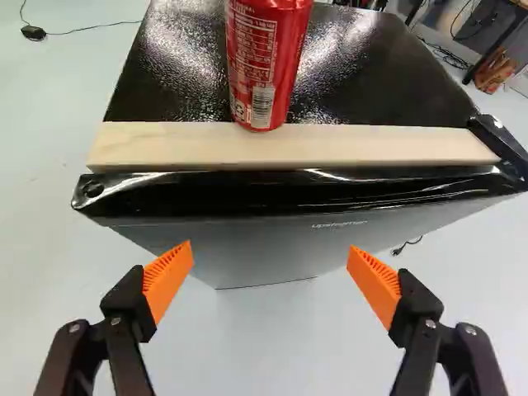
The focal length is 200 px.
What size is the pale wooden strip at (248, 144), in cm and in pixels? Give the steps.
Physical size ≈ 42.3 cm
Endpoints: (92, 146), (481, 142)
Size in the image = sqrt((481 - 92)^2 + (146 - 142)^2) = 389 px
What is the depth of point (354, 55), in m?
0.298
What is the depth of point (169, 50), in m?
0.250
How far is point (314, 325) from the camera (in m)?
0.848
